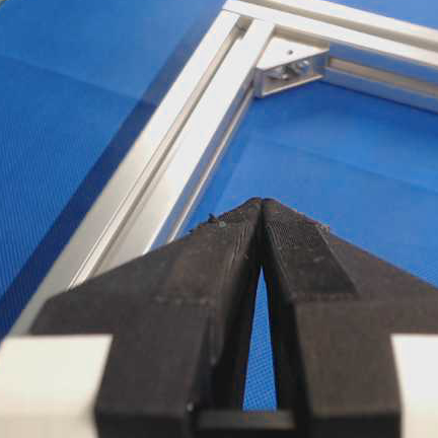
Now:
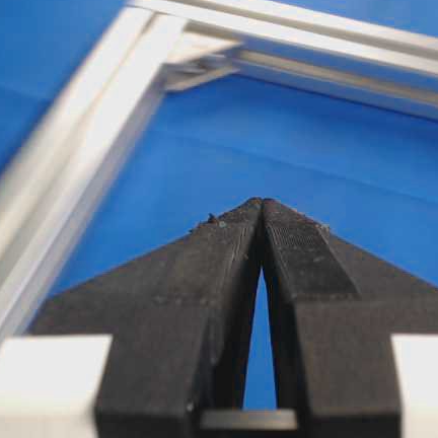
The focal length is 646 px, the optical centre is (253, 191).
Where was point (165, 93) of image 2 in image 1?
[255, 98]
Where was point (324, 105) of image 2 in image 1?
[406, 115]
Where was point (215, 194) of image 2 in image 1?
[300, 198]
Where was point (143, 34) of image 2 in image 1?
[236, 39]
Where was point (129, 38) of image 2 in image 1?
[220, 41]
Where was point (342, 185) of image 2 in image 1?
[424, 196]
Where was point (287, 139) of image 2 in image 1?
[370, 147]
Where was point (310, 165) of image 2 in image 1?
[393, 175]
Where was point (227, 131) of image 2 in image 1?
[311, 136]
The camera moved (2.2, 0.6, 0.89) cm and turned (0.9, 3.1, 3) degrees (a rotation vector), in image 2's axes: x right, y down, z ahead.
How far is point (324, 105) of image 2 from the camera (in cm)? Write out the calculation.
Match in image 1: (406, 115)
Lens distortion: small
With the camera's turn undone = (406, 115) rotated by (-0.9, -3.1, -3) degrees = (365, 119)
Disparity in x = 365 - 324 = 41 px
Pixels from centre = 365 - 253 = 112 px
Depth = (focal length * move right - pixels from centre * move ahead) / disparity = (646 * 2.2 - 112 * 0.89) / 41 = (1421.2 - 99.68) / 41 = 1321.52 / 41 = 32.2 cm
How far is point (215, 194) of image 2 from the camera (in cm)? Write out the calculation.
Match in image 1: (300, 198)
Lens distortion: small
With the camera's turn undone = (300, 198) rotated by (-0.9, -3.1, -3) degrees = (266, 207)
Disparity in x = 266 - 215 = 51 px
Pixels from centre = 266 - 253 = 13 px
Depth = (focal length * move right - pixels from centre * move ahead) / disparity = (646 * 2.2 - 13 * 0.89) / 51 = (1421.2 - 11.57) / 51 = 1409.63 / 51 = 27.6 cm
